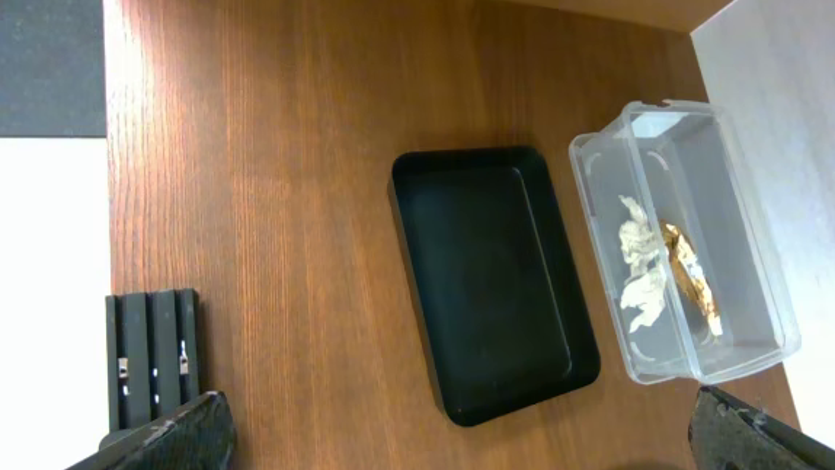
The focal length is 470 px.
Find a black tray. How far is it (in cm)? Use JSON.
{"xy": [499, 300], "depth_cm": 52.3}
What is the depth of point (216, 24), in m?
0.47
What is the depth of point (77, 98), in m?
0.98
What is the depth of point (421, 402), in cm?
46.2
